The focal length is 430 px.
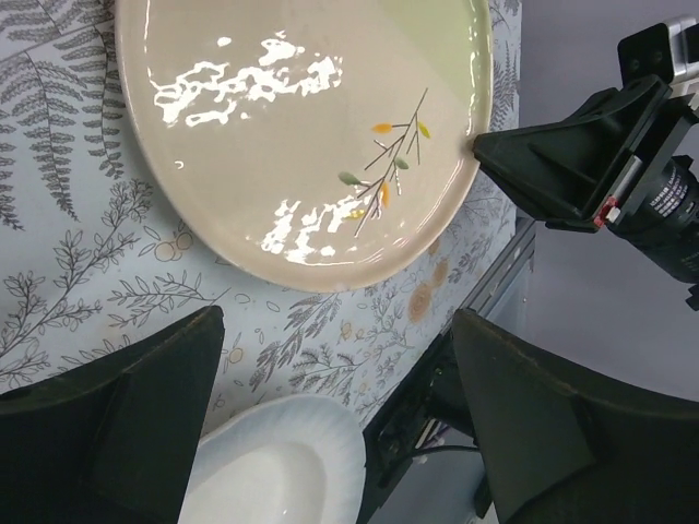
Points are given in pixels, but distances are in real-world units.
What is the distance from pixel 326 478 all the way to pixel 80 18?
0.278 m

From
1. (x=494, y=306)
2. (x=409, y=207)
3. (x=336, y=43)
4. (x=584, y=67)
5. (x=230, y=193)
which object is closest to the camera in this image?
(x=230, y=193)

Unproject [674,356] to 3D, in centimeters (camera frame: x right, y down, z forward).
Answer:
(46.3, 12.6, 58.7)

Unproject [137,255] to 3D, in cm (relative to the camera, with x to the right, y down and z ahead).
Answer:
(-8.7, -0.4, 18.3)

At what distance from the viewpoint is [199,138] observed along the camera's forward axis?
0.591 feet

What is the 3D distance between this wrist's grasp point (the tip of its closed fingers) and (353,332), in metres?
0.180

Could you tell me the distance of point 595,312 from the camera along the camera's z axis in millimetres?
627

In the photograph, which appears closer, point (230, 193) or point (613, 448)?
point (613, 448)

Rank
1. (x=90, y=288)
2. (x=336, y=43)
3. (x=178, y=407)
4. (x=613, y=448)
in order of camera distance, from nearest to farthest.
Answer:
(x=613, y=448), (x=178, y=407), (x=90, y=288), (x=336, y=43)

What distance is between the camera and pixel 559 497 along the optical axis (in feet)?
0.257

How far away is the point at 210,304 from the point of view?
0.218m

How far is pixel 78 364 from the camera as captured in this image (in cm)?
17.5

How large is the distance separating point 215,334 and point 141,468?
57mm

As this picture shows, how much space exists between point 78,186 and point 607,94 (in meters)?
0.321

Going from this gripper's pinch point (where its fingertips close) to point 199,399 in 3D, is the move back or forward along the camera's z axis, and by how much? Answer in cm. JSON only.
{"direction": "back", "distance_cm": 2.1}

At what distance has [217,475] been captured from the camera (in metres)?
0.241

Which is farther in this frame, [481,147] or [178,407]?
[481,147]

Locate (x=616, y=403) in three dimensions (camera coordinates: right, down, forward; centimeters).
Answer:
(4.5, 2.2, 6.8)

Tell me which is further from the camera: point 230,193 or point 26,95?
point 230,193

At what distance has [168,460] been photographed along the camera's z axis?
0.105 metres

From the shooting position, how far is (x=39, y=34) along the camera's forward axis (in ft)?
0.457

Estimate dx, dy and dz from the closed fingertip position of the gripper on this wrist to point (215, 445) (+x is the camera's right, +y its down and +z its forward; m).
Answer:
(-0.055, 0.063, 0.041)

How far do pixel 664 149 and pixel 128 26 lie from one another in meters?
0.290

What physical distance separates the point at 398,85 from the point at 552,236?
0.458 metres

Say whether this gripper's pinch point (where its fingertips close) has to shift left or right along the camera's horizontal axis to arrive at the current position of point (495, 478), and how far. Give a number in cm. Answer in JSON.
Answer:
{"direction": "right", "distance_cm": 4.2}

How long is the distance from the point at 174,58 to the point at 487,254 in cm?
41.9

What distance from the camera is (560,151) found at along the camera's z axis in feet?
0.877
